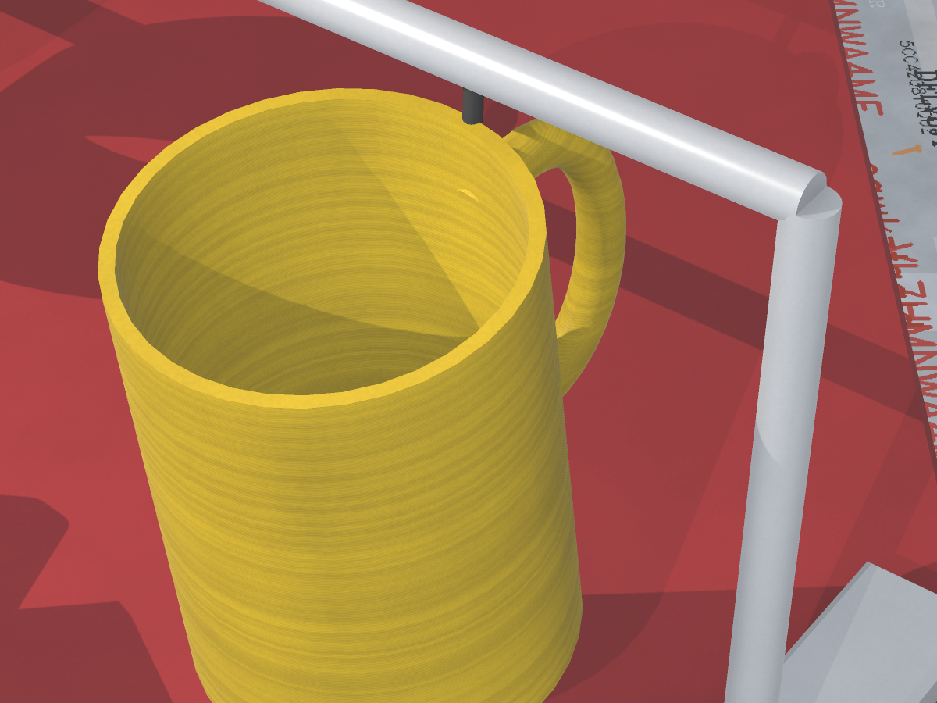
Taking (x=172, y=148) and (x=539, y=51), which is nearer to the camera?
(x=172, y=148)

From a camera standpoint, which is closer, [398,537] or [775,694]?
[398,537]

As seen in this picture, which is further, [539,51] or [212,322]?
[539,51]

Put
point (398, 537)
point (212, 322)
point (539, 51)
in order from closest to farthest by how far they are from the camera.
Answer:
1. point (398, 537)
2. point (212, 322)
3. point (539, 51)

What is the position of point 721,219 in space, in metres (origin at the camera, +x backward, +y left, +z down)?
(-0.788, -0.065, -0.034)

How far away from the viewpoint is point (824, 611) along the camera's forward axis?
2.179ft

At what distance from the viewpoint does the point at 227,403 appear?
1.693ft

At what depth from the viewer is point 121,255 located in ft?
1.795

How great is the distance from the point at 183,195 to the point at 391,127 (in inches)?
1.60

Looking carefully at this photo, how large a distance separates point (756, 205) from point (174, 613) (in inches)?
8.17

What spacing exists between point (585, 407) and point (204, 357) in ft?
0.520

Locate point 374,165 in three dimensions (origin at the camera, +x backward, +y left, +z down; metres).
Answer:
(-0.576, 0.018, -0.035)

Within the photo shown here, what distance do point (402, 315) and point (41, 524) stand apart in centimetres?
13.1

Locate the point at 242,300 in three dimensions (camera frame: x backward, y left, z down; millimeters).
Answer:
(-594, 44, -10)

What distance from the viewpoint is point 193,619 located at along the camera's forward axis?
23.04 inches

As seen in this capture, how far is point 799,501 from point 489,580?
5.9 centimetres

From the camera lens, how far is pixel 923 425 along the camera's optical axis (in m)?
0.728

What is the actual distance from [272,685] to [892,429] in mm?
209

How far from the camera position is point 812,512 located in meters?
0.704

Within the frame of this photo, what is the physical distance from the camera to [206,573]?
56.2cm

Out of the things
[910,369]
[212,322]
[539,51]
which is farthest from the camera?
[539,51]

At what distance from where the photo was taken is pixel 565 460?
0.576 m

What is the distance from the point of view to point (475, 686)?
57.8cm
